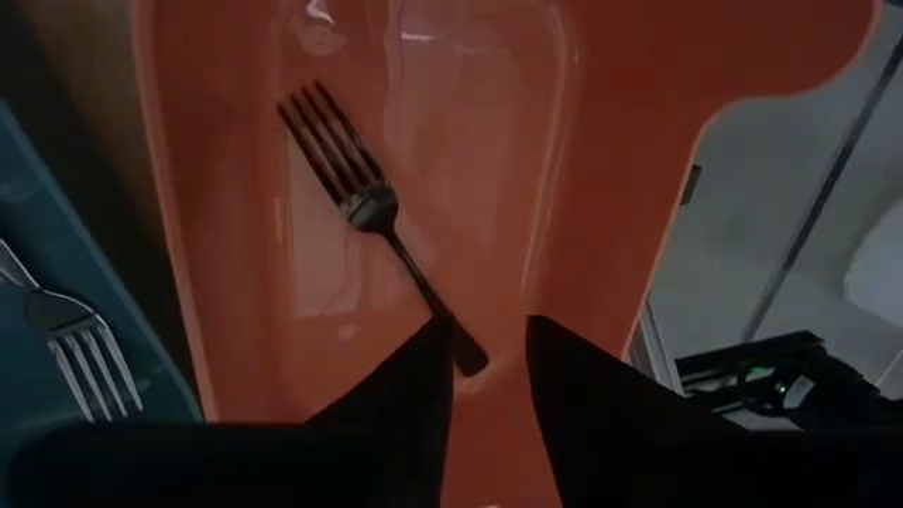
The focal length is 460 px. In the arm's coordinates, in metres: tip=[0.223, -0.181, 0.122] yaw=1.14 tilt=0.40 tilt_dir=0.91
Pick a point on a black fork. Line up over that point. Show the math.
Black fork: pixel (377, 225)
Spot straight below the gripper: (370, 188)
Offset right in the image ≈ 0.002 m
Offset up in the image ≈ -0.021 m
Image right, in the arm's axes = (cos(yaw), sin(yaw)) = (cos(1.14), sin(1.14)) = (0.418, 0.909)
Image up, in the arm's axes = (-sin(yaw), cos(yaw)) = (-0.909, 0.418)
Move = offset right × image right + offset up × image up = 0.002 × (0.418, 0.909) + (-0.021) × (-0.909, 0.418) = (0.020, -0.007) m
Goal = tip + move = (0.223, -0.181) + (0.020, -0.007) = (0.243, -0.188) m
Length of the move = √(0.020² + (-0.007)²) = 0.021 m
Lined up to begin with (within 0.02 m)? 0.021 ≥ 0.02, so no
